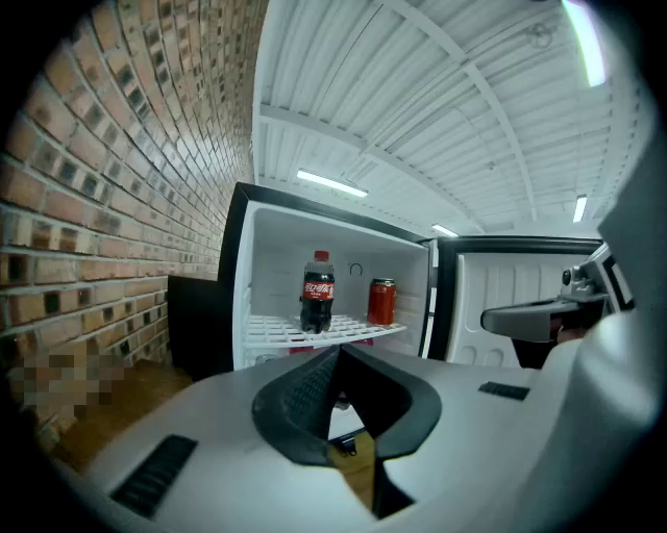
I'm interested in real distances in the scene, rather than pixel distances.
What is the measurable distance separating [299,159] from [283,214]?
2442 millimetres

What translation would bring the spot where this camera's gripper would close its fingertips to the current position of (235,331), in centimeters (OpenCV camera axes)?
(-13.1, 2.8, 5.4)

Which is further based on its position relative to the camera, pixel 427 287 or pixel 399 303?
pixel 399 303

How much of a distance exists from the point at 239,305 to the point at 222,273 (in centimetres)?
4.3

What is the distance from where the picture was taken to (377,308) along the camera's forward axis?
352 mm

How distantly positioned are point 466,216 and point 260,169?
170.04 inches

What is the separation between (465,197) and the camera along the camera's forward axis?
2369mm

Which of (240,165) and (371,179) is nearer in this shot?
(240,165)

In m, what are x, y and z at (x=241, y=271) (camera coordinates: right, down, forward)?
(-0.112, 0.007, 0.170)

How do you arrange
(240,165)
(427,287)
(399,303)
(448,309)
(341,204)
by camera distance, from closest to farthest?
(448,309), (427,287), (399,303), (240,165), (341,204)

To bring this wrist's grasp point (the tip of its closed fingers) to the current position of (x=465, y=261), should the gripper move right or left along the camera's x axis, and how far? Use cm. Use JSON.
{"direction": "right", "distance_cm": 26.4}

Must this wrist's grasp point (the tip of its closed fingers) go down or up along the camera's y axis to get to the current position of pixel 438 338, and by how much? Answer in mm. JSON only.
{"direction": "down", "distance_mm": 108}

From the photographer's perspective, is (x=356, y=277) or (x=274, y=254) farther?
(x=356, y=277)

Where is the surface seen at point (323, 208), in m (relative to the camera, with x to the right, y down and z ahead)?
(-0.018, -0.081, 0.219)

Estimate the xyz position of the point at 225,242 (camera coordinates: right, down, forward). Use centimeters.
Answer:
(-12.9, -2.7, 16.1)

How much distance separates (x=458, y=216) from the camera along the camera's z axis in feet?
9.750

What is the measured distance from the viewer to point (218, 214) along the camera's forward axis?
99.7 centimetres

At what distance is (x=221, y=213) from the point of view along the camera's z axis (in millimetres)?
1067

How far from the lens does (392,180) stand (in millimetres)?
2299

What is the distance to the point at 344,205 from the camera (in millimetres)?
3240

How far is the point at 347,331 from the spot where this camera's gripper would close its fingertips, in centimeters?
21.8

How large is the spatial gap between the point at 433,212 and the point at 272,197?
3.864 m

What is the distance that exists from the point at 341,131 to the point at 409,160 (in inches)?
39.91

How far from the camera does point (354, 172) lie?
223.9cm

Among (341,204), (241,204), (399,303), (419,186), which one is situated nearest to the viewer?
(241,204)

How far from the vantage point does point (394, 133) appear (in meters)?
1.428

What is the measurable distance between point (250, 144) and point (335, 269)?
1.702 metres
